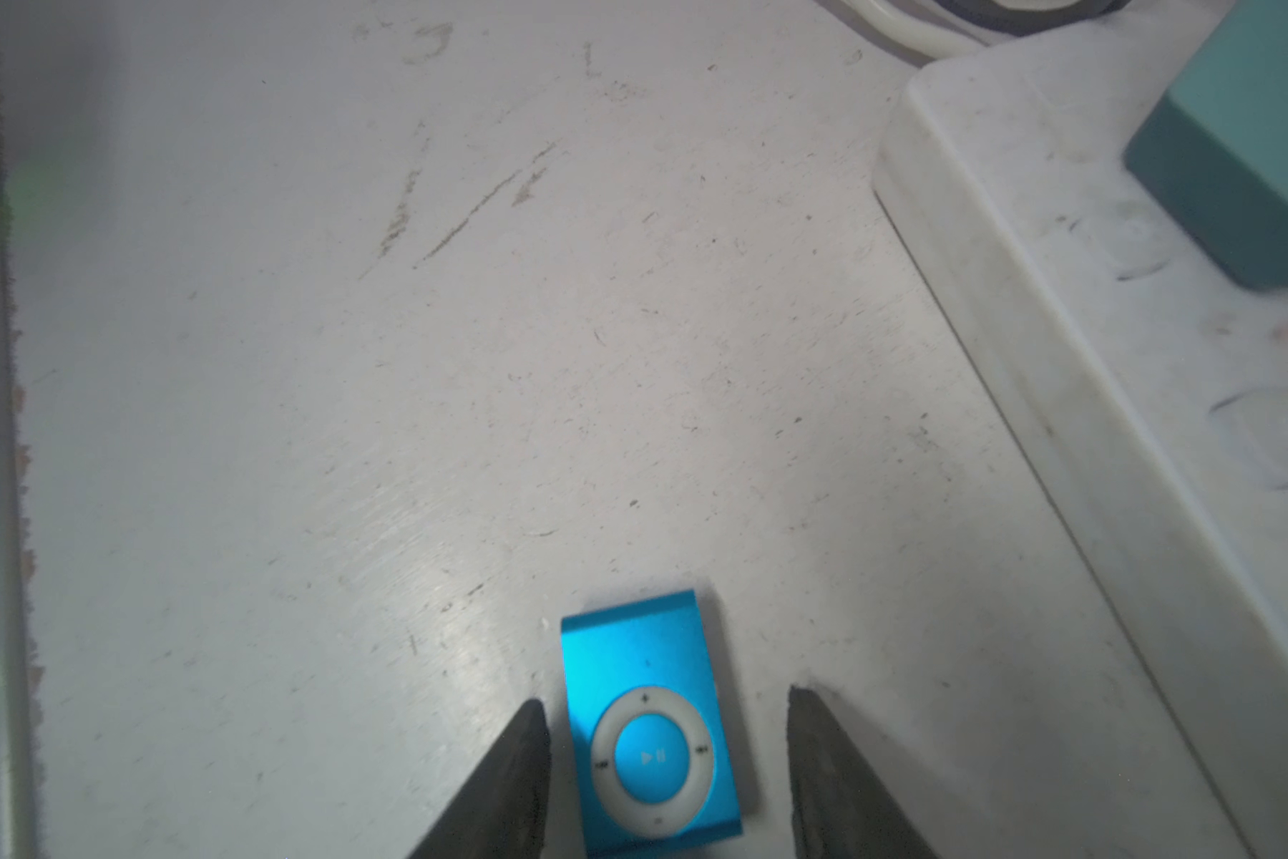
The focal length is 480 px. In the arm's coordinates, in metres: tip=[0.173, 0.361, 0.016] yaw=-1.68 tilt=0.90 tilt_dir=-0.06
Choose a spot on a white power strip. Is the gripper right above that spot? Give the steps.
White power strip: pixel (1128, 356)
Spot straight below the gripper: (633, 720)
Error right in the picture ≈ 0.093 m
Error up in the picture ≈ 0.058 m
Picture right, in the arm's axes = (cos(yaw), sin(yaw)) = (cos(-1.68), sin(-1.68)) = (-0.109, -0.994)
Picture up, in the arm's axes = (-sin(yaw), cos(yaw)) = (0.994, -0.109)
Move = error right * picture right + error up * picture up = 0.093 * (-0.109, -0.994) + 0.058 * (0.994, -0.109) = (0.048, -0.099) m
Goal = tip + move = (0.173, 0.361) + (0.048, -0.099) = (0.221, 0.262) m
Length of the move = sqrt(0.048^2 + (-0.099)^2) = 0.110 m
Lined up (within 0.02 m)? 0.110 >= 0.02, so no
